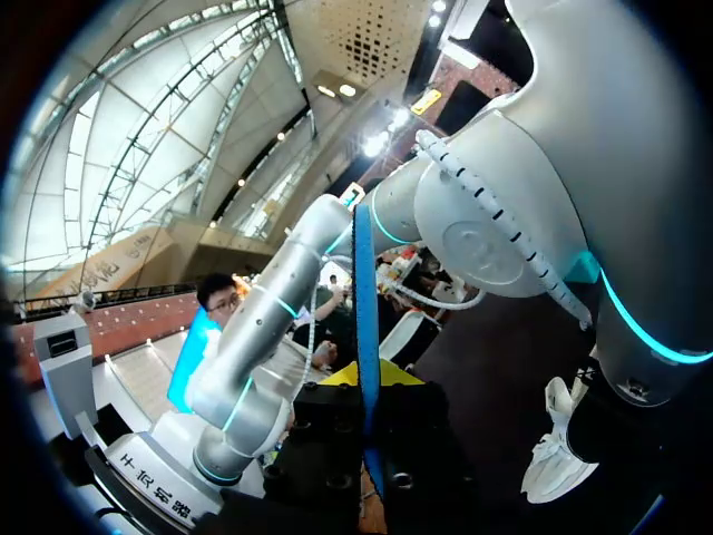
The surface at <252, 101> or the surface at <342, 177>: which one is nearer the camera? surface at <252, 101>
How much further from the lens than the surface at <266, 396> is the surface at <430, 112> (centimeters)? Round it. Just the number. 494
Compared with the surface at <273, 103>, is the surface at <305, 182> closer to the camera? (Y/N) N
What's the range from the camera to the surface at <244, 123> (centimeters)? Round it. Just the number. 376
The surface at <252, 101> is how far from the surface at <342, 177> (centimeters)? Round it. Just the number. 383
